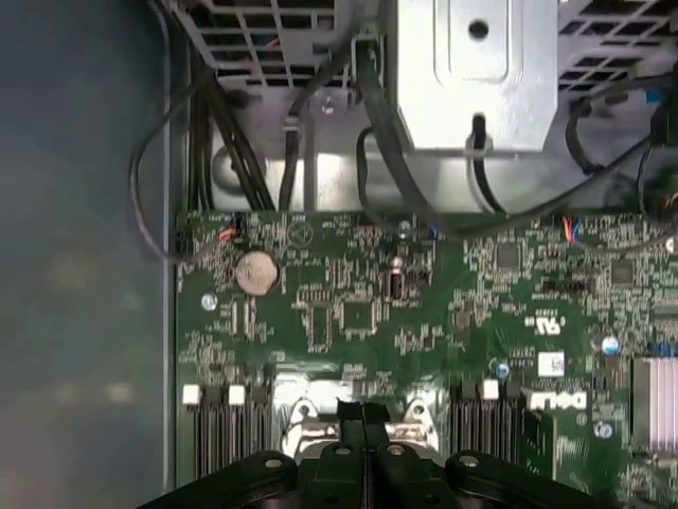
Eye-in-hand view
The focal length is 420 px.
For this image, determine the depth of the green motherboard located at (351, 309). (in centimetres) Around 20.7cm.
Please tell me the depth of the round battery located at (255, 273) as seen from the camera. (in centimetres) Around 20.0cm.
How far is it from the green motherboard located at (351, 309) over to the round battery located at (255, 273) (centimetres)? Around 4.9cm.
